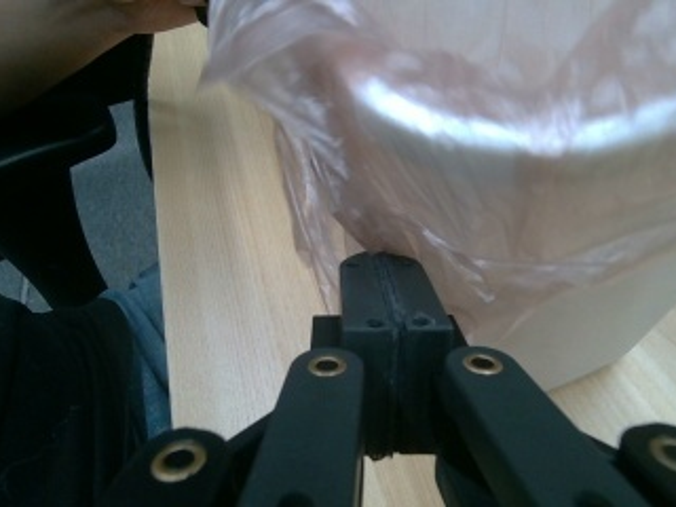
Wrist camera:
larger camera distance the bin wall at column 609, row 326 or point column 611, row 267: The bin wall at column 609, row 326
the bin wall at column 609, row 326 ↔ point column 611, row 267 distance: 5.3 cm
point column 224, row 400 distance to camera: 21.4 cm
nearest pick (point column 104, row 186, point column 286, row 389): Point column 286, row 389
